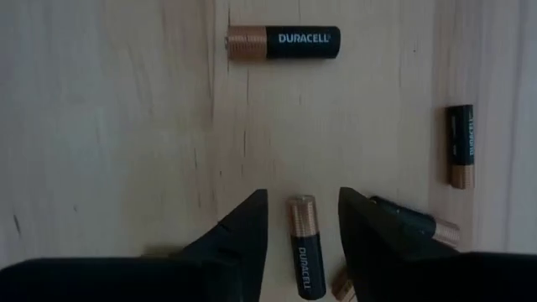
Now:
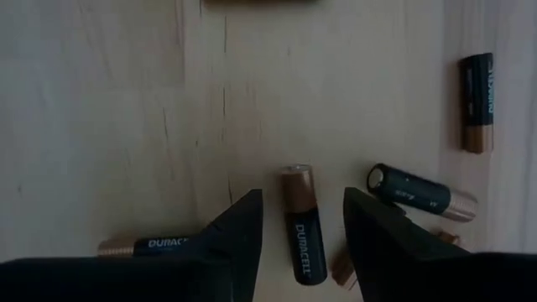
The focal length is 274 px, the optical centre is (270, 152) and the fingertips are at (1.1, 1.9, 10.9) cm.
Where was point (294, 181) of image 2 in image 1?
[300, 209]
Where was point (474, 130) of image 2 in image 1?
[458, 169]
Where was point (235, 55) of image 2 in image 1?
[255, 102]
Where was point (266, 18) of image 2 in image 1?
[283, 72]
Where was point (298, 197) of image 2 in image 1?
[302, 223]
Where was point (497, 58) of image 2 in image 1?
[478, 108]
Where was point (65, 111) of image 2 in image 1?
[114, 145]
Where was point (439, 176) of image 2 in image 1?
[427, 208]
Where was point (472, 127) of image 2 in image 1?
[456, 166]
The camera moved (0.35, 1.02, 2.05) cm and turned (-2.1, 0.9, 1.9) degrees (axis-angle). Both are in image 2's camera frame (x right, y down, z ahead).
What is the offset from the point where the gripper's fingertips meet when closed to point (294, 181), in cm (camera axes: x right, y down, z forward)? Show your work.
Match in image 1: (300, 209)
Lens distortion: small
Without the rotation = (300, 209) rotated by (2.1, -0.9, -1.9) degrees = (297, 198)
Parallax in y = 198 − 181 = 17 px
Pixels from centre = 198 − 152 = 46 px
Depth = (focal length × move down − pixels from centre × move ahead) ÷ parallax = (274 × 1.02 − 46 × 2.05) ÷ 17 = (279.48 − 94.3) ÷ 17 = 185.18 ÷ 17 = 10.9 cm
Right of the camera = (x − centre x) × depth ÷ focal length = (294 − 270) × 10.9 ÷ 274 = 1.0 cm
Down from the camera = (y − centre y) × depth ÷ focal length = (181 − 152) × 10.9 ÷ 274 = 1.2 cm
Offset = (right, down, depth) − fingertips = (1.0, 1.2, 10.9) − (1.1, 1.9, 10.9) = (-0.1, -0.7, 0.0) cm
Is that point where the fingertips would close? yes
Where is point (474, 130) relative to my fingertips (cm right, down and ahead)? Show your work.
Match in image 1: (458, 169)
Lens distortion: small
Without the rotation = (458, 169) rotated by (2.1, -0.9, -1.9) degrees = (452, 153)
Parallax in y = 153 − 130 = 23 px
Pixels from centre = 153 − 152 = 1 px
Depth = (focal length × move down − pixels from centre × move ahead) ÷ parallax = (274 × 1.02 − 1 × 2.05) ÷ 23 = (279.48 − 2.05) ÷ 23 = 277.43 ÷ 23 = 12.1 cm
Right of the camera ≈ 9.2 cm
Down from the camera ≈ -1.0 cm
Offset = (right, down, depth) − fingertips = (9.2, -1.0, 12.1) − (1.1, 1.9, 10.9) = (8.1, -2.9, 1.2) cm
Is that point where the fingertips would close? no
